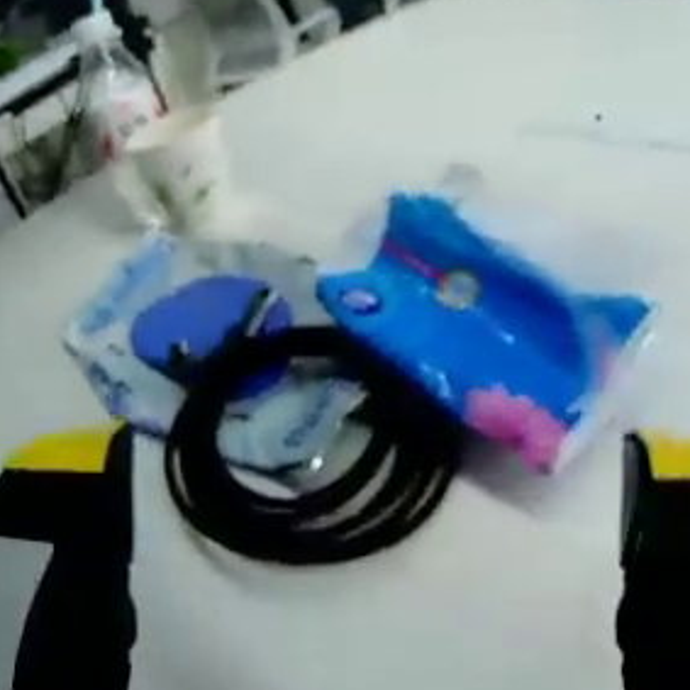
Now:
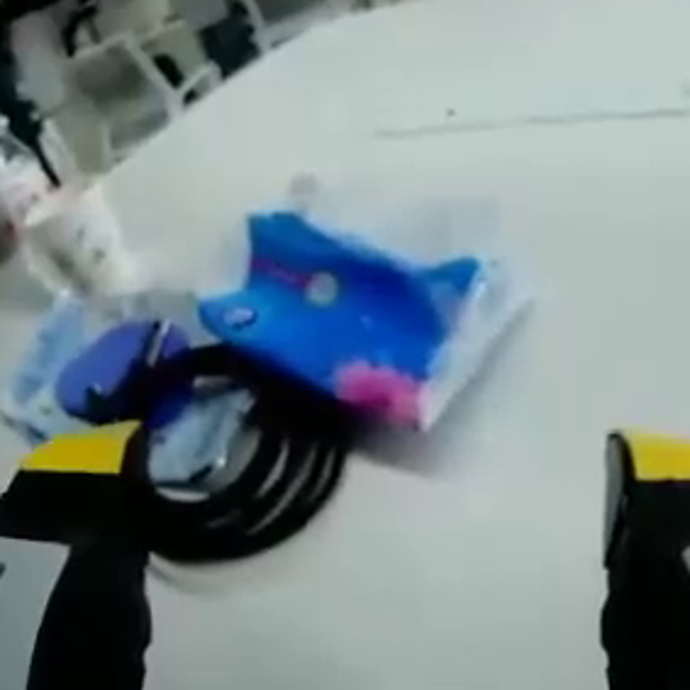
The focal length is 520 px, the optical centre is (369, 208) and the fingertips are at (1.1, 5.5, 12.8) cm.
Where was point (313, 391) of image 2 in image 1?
[434, 403]
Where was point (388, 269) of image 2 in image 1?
[541, 288]
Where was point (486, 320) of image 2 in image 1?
[636, 368]
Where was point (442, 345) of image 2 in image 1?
[588, 387]
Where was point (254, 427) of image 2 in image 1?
[362, 426]
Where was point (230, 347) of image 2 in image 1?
[345, 332]
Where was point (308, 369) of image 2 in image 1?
[433, 378]
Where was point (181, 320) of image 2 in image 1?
[289, 289]
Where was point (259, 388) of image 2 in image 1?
[371, 385]
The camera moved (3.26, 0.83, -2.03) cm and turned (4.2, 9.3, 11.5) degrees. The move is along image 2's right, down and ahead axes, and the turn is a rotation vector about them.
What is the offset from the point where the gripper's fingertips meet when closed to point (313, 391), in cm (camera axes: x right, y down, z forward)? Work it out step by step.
Same point in image 1: (434, 403)
Lens distortion: too large to triangulate
Depth by eye ≈ 19.1 cm
Right of the camera ≈ -2.2 cm
Down from the camera ≈ 7.0 cm
From the fingertips = (right, down, depth) − fingertips = (-2.2, 7.0, 19.1) − (1.1, 5.5, 12.8) = (-3.3, 1.5, 6.3) cm
Would closing now pinch that exact spot? no
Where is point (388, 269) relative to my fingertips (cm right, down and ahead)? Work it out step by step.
Same point in image 1: (541, 288)
Lens distortion: too large to triangulate
Depth by eye ≈ 22.0 cm
Right of the camera = (x − centre x) × depth / focal length = (388 − 369) × 22.0 / 520 = 0.8 cm
Down from the camera = (y − centre y) × depth / focal length = (269 − 208) × 22.0 / 520 = 2.6 cm
From the fingertips = (right, down, depth) − fingertips = (0.8, 2.6, 22.0) − (1.1, 5.5, 12.8) = (-0.3, -2.9, 9.2) cm
Would closing now pinch that exact spot? no
